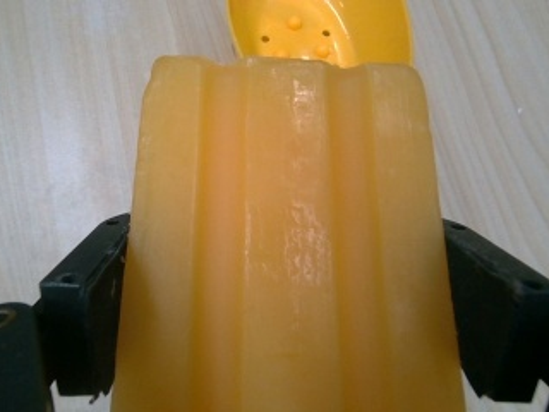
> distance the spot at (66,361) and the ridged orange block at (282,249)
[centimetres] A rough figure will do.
4 centimetres
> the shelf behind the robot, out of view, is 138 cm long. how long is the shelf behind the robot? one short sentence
the shelf behind the robot is 138 cm long.
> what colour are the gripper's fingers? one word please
black
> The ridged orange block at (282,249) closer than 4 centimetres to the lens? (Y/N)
N
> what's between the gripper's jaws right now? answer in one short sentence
a yellow-orange block that looks like a bar of soap is between the jaws.
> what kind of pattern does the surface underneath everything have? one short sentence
it has a pale wood grain pattern.
